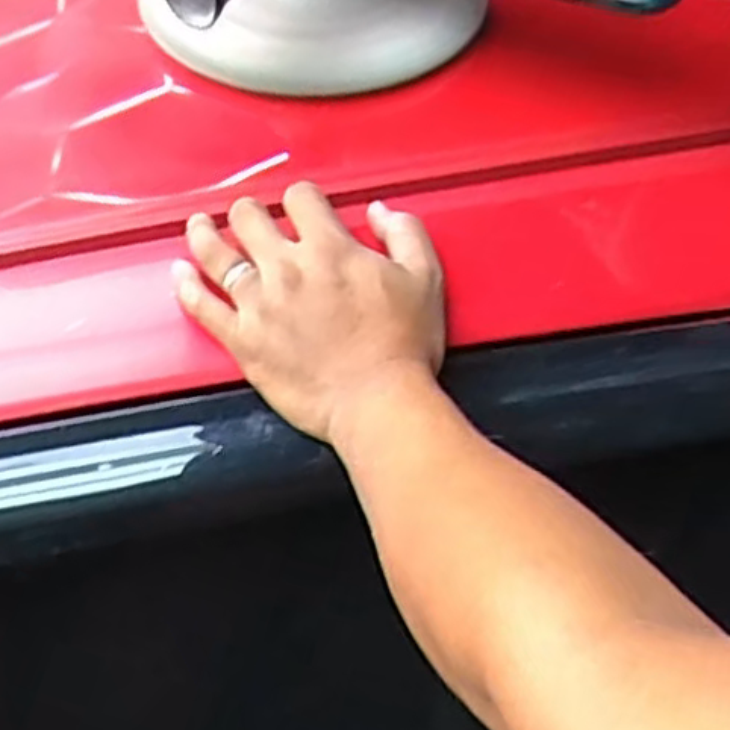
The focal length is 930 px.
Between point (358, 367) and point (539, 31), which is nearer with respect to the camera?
point (358, 367)

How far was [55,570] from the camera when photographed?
530 mm

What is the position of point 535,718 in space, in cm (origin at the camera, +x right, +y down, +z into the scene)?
(4.9, 10.2, 25.4)

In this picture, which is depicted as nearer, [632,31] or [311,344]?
[311,344]

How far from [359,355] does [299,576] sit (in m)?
0.17

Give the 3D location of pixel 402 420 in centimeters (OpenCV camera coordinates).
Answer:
(1.7, 2.8, 44.4)

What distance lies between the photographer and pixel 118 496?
1.725ft

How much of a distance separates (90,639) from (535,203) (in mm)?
395

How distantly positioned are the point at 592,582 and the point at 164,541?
1.080 feet

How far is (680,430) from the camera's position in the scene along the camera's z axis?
1.880ft

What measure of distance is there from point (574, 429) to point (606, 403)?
0.03 m

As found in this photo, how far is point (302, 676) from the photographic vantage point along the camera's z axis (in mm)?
623

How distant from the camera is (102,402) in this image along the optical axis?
1.680ft

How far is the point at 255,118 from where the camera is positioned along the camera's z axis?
2.199 feet

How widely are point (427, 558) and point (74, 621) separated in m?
0.33

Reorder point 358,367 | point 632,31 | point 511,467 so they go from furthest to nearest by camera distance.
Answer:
point 632,31
point 358,367
point 511,467

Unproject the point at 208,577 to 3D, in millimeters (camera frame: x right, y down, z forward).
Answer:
(-99, 136, 570)

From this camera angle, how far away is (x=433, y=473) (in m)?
0.38

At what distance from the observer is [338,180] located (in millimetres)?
611

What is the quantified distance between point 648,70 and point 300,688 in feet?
1.56

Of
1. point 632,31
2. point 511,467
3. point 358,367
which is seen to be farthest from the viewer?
point 632,31

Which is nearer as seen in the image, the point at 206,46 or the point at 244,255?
the point at 244,255

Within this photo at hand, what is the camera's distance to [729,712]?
0.23 meters
